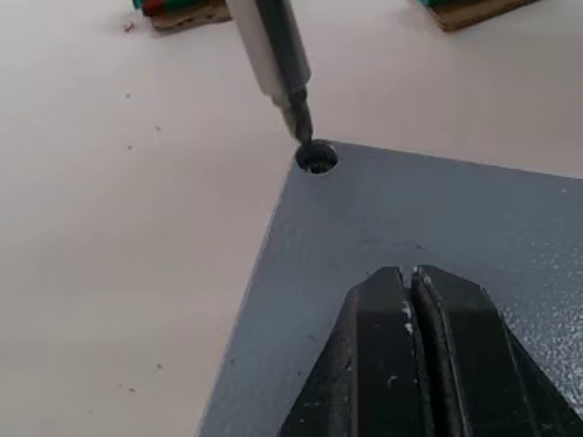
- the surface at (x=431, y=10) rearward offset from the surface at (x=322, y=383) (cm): 13.2
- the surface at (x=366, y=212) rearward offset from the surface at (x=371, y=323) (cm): 3.3
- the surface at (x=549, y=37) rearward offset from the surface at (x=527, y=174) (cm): 8.5
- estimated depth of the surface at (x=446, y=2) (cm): 19.9
